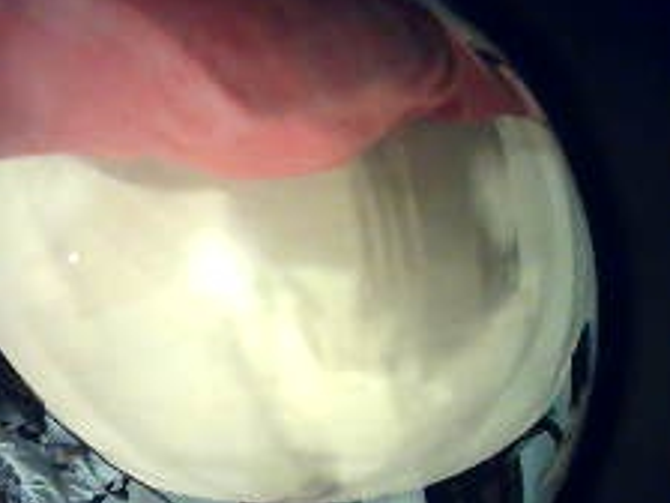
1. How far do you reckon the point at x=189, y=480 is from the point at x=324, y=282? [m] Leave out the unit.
0.293
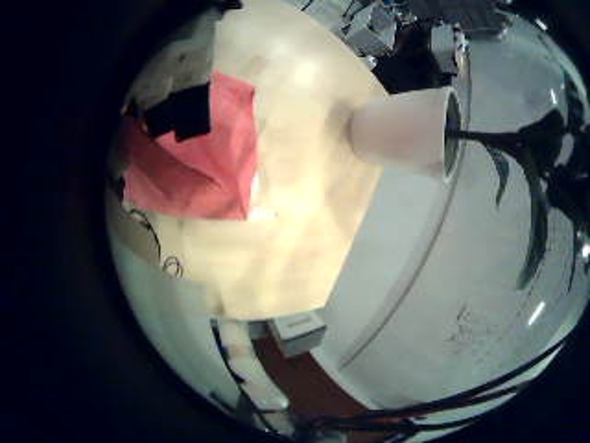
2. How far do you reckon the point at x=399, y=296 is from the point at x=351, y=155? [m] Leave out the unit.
0.829
